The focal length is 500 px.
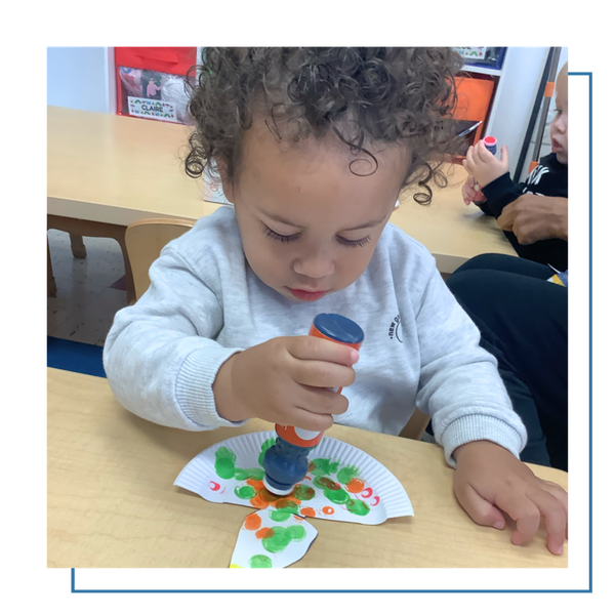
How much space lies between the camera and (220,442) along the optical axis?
1.81ft

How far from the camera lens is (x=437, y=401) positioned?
2.23 ft

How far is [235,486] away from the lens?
0.50 metres

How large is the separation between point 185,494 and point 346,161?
14.3 inches

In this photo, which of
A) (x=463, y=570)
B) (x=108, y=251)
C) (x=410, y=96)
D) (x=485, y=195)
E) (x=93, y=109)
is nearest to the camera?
(x=463, y=570)

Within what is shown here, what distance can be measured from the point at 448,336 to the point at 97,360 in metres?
1.49

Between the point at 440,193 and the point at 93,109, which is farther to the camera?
the point at 93,109

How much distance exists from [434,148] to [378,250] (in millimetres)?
171

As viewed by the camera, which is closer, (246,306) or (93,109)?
(246,306)

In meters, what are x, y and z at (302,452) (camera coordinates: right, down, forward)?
(0.00, 0.14, 0.48)

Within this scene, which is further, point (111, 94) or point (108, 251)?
point (111, 94)

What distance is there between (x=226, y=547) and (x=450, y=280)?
0.76 m

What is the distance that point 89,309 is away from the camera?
2143 mm

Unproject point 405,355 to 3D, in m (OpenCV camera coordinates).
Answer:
(0.15, 0.07, 0.75)

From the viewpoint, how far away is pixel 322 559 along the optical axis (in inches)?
17.6

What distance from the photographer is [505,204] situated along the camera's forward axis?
1296mm

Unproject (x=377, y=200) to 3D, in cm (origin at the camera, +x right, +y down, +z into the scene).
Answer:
(7, -11, 53)

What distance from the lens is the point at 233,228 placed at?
711 mm

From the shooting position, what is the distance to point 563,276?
1177 mm

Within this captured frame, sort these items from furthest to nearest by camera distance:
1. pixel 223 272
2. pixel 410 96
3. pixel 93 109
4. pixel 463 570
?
pixel 93 109 → pixel 223 272 → pixel 410 96 → pixel 463 570

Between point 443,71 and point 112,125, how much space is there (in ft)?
4.68

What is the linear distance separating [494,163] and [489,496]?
1.07 metres

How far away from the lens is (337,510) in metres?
0.50
